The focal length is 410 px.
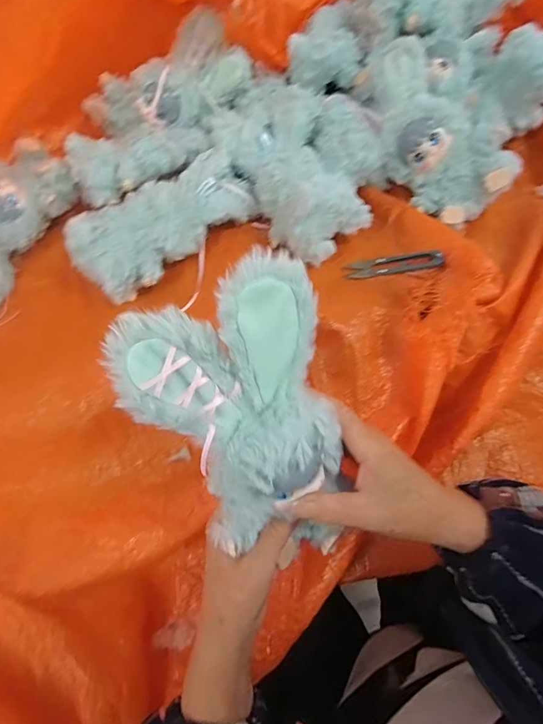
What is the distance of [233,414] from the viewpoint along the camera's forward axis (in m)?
0.254

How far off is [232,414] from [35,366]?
270 mm

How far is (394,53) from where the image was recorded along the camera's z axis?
461mm

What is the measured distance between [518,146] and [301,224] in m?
0.361

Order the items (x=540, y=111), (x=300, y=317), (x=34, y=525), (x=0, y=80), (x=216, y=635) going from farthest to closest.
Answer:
(x=540, y=111), (x=0, y=80), (x=34, y=525), (x=216, y=635), (x=300, y=317)

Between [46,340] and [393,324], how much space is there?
1.193 ft

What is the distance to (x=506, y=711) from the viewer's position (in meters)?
0.232

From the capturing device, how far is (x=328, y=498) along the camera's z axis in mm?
272

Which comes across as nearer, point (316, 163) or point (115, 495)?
point (115, 495)

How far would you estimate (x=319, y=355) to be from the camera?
0.409 m

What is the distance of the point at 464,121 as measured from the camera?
1.424ft

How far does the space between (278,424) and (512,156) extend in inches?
15.59

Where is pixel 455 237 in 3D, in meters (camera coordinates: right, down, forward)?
(0.194, -0.132, 0.423)

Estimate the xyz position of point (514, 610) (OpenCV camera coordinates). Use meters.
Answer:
(0.171, 0.173, 0.297)

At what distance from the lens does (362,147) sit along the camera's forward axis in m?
0.458

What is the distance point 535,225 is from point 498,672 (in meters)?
0.424

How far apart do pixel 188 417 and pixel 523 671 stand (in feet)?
0.808

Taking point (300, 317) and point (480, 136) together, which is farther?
point (480, 136)

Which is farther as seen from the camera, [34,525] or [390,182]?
[390,182]

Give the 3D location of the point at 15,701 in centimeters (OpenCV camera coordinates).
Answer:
(-19.0, 25.0, 31.9)

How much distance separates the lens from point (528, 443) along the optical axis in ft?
1.662

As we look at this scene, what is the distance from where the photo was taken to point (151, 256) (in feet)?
1.432

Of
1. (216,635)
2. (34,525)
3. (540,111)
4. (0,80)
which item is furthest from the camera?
(540,111)
